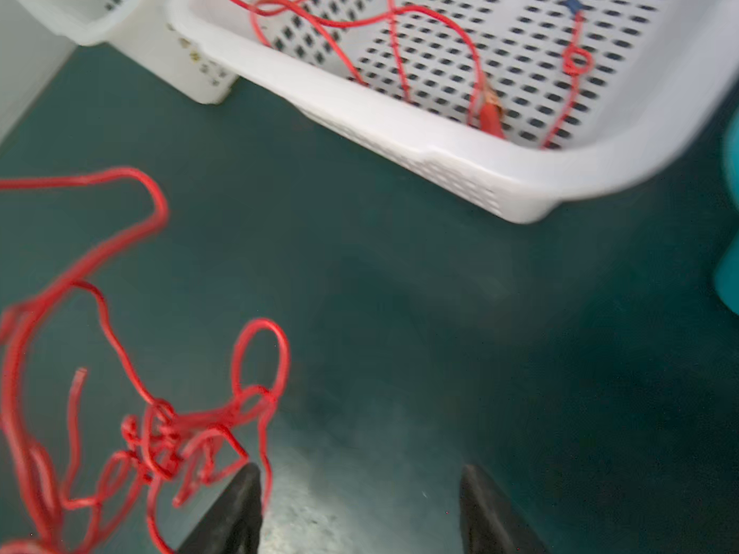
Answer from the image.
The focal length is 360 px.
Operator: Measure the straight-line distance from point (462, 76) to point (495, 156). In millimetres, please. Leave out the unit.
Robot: 168
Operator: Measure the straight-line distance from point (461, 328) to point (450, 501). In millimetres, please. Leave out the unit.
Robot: 128
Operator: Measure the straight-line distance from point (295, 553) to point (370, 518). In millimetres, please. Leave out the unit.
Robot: 45
